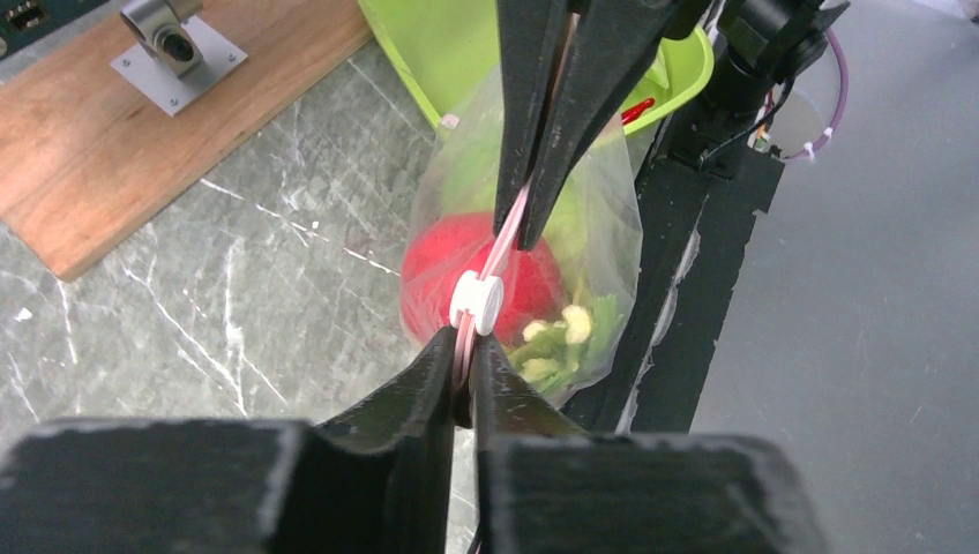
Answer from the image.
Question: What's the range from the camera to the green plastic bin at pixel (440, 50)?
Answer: Roughly 535 mm.

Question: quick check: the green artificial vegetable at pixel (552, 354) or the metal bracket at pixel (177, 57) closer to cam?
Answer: The green artificial vegetable, I think.

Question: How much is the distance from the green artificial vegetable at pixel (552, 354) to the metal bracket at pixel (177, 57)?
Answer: Roughly 493 mm in a straight line.

